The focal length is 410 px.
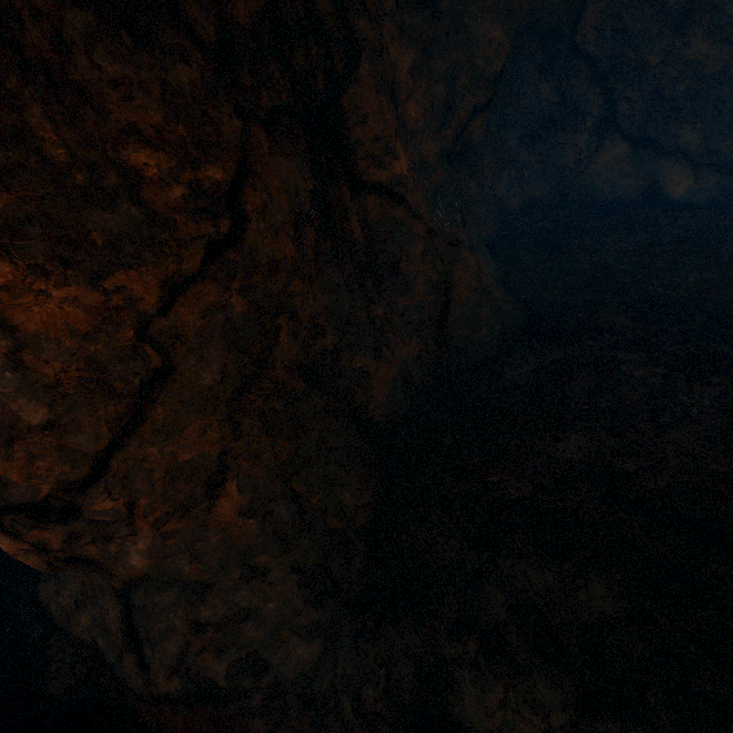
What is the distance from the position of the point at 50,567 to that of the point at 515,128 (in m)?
8.90

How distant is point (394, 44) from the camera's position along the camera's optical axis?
148 inches

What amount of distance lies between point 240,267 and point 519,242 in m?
5.73

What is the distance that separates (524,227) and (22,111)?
712 centimetres

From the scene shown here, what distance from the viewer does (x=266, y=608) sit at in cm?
217

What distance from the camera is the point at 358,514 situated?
2507mm

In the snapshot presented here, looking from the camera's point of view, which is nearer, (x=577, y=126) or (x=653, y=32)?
(x=653, y=32)

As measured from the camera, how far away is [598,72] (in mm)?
6719

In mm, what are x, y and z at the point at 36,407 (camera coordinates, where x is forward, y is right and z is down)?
(1787, -1386, 172)

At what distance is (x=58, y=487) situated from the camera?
1.85 meters

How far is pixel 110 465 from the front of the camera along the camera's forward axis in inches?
73.4

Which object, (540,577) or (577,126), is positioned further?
(577,126)

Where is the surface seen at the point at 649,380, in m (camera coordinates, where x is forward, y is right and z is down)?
(3.39, 2.39, 0.12)

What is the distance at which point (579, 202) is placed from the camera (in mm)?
7775

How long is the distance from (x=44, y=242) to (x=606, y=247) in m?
6.47

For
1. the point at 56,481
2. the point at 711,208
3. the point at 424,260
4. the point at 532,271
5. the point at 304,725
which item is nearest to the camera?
the point at 56,481

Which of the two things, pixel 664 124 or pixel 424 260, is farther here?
pixel 664 124

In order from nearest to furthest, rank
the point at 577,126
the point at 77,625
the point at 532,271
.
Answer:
the point at 77,625 < the point at 532,271 < the point at 577,126

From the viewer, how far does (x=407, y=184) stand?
12.6 ft

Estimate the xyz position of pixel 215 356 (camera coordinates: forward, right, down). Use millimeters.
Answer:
(2221, -796, -57)

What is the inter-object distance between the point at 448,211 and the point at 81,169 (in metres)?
4.65

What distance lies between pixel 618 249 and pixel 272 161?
5407 mm

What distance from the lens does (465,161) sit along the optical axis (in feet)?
20.9
